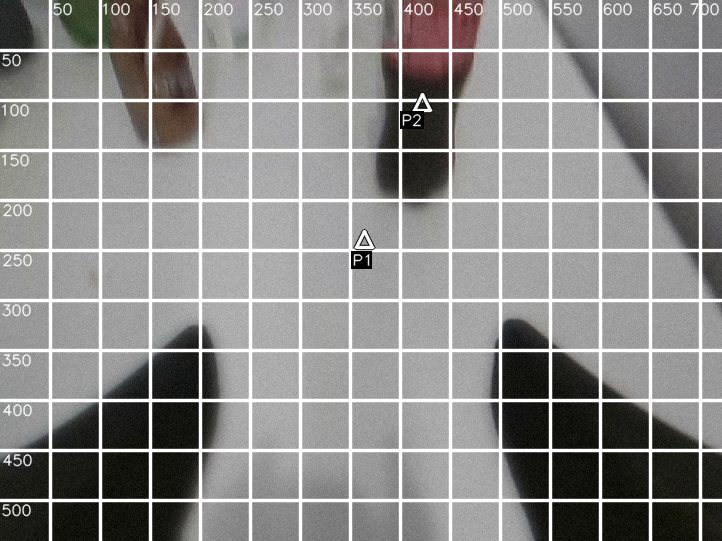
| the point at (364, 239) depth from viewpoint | 0.404 metres |
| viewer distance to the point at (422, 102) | 0.360 metres |
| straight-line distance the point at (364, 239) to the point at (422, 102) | 0.106 metres |
